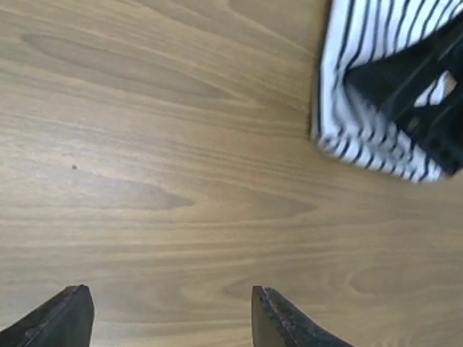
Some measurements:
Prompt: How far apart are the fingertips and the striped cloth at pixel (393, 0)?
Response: 17.6 in

